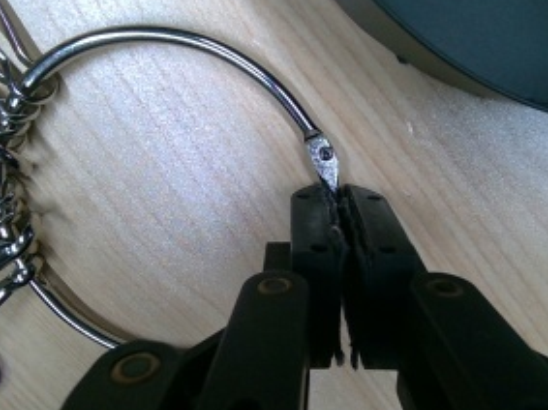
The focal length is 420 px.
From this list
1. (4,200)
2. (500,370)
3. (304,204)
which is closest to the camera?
(500,370)

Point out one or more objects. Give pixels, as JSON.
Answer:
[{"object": "ring", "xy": [181, 62]}]

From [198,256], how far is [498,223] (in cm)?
8.1

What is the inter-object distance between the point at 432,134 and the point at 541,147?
0.03 meters

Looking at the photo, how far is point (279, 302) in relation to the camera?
6.7 centimetres

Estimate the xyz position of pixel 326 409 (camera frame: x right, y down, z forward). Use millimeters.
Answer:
(17, 65, 132)

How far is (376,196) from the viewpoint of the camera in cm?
10.0

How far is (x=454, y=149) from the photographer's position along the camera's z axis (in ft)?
0.34

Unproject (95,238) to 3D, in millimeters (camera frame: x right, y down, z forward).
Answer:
(-48, 9, 116)

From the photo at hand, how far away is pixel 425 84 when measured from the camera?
0.318 feet

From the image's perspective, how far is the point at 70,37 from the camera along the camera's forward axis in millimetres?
99

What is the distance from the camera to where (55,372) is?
13.0 centimetres

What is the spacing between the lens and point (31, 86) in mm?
99

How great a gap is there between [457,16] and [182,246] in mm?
88

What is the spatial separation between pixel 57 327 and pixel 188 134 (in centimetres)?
7.0

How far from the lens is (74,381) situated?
0.13 meters

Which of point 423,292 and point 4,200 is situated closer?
point 423,292

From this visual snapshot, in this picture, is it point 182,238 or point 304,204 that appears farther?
point 182,238
